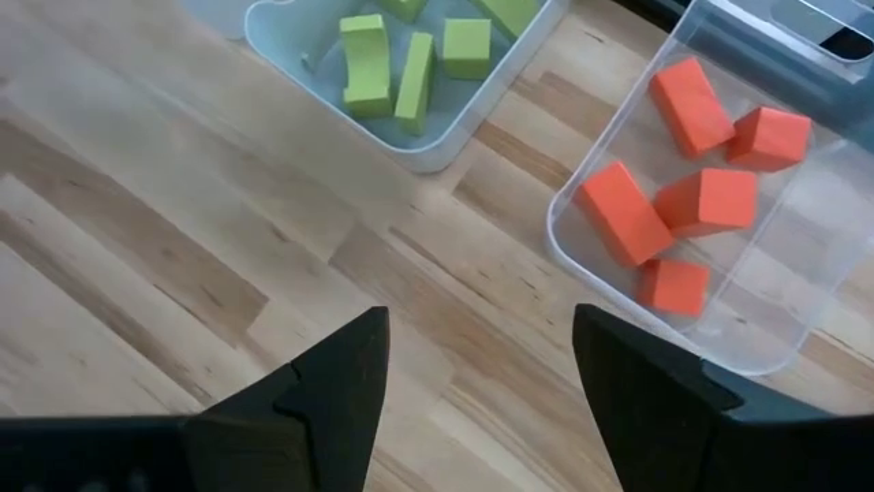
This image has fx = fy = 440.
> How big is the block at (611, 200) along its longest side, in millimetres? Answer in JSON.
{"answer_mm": 61}
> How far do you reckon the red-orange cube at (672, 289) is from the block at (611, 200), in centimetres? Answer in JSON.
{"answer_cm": 6.7}
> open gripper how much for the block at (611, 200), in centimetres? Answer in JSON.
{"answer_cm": 3.5}
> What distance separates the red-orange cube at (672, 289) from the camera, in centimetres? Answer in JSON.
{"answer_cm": 27.2}
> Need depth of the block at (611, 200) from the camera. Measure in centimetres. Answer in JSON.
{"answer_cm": 27.3}
